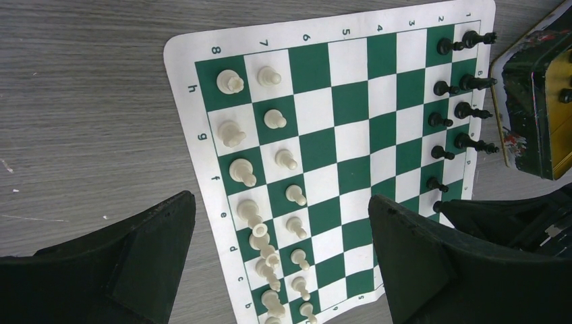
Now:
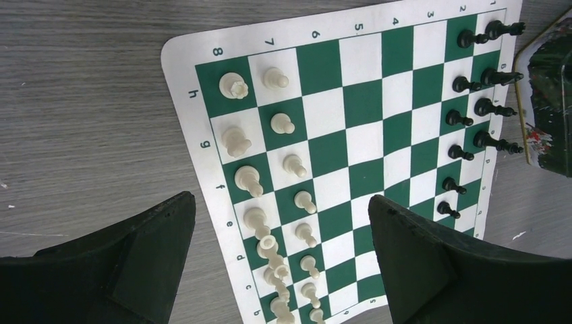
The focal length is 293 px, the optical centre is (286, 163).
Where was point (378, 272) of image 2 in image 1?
[369, 269]
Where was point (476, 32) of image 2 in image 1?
[454, 40]
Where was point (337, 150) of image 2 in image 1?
[326, 147]
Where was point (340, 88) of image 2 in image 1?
[329, 88]
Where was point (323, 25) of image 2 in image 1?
[313, 29]
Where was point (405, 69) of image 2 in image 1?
[389, 73]
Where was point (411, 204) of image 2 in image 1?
[397, 201]
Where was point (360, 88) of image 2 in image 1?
[347, 89]
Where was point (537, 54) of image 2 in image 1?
[510, 62]
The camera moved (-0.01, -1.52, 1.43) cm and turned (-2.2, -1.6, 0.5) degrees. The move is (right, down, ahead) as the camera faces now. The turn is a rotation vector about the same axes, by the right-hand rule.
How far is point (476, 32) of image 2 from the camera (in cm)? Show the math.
Same point in image 1: (454, 40)
Lens distortion: small
Corrected for the turn = (454, 40) rotated by (2.2, 1.6, -0.5) degrees = (467, 23)
Parallax in x = 467 − 476 = -9 px, too small to triangulate
Estimated depth ≈ 27.2 cm
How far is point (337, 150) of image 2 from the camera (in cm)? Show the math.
Same point in image 1: (326, 147)
Lens distortion: small
Corrected for the turn = (326, 147) rotated by (2.2, 1.6, -0.5) degrees = (334, 135)
Parallax in y = 135 − 150 = -15 px
Pixels from centre = 135 − 163 = -28 px
Depth = (focal length × move down − pixels from centre × move ahead) / parallax = (293 × (-1.52) − (-28) × 1.43) / (-15) = (-445.36 − (-40.04)) / (-15) = -405.32 / (-15) = 27.0 cm
